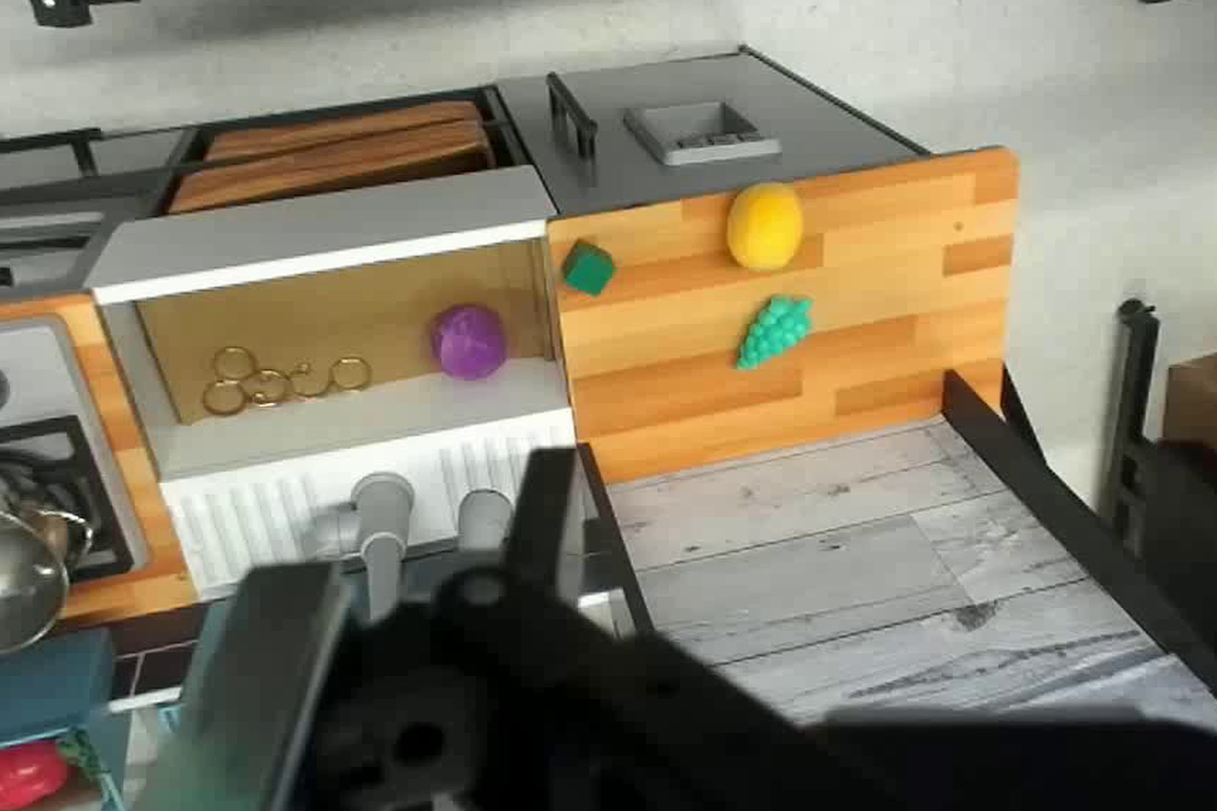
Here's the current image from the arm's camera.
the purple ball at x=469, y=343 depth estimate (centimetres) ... 87.0
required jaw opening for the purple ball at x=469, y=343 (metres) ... 0.065
